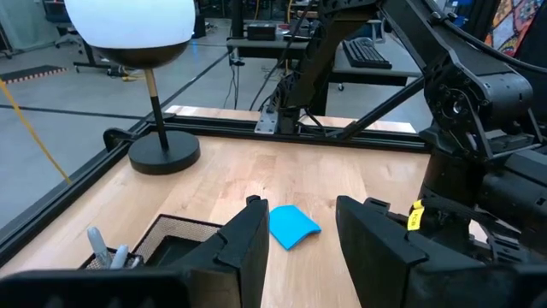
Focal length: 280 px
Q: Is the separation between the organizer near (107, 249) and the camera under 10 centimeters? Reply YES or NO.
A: NO
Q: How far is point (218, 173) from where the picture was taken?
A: 59.3 centimeters
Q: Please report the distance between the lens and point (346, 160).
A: 65.2 centimeters
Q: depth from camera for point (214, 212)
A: 49.1 centimeters
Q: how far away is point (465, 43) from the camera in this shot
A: 28.2 centimeters
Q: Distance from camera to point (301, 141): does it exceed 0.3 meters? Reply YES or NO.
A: YES
